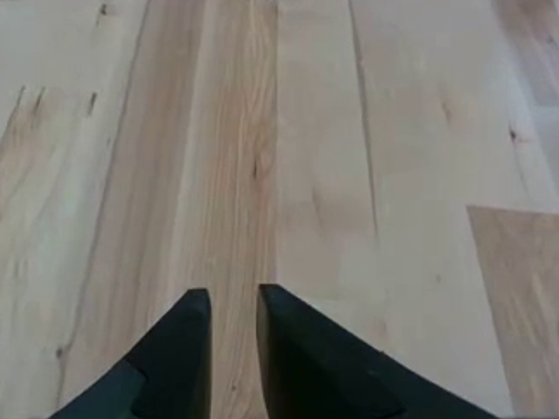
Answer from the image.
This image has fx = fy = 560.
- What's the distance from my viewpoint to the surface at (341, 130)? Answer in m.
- About 0.294 meters from the camera.
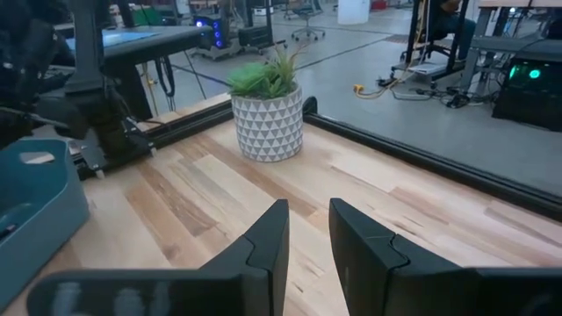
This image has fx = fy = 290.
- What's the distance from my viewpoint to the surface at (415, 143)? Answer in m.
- About 2.173 meters from the camera.
